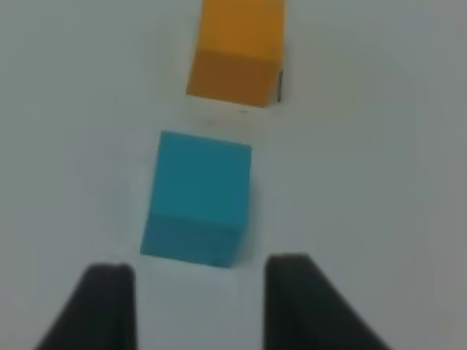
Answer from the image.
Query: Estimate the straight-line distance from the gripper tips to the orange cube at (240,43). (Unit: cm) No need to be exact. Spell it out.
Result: Thirty centimetres
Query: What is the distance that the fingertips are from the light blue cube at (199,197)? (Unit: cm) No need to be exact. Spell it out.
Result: Twenty-four centimetres
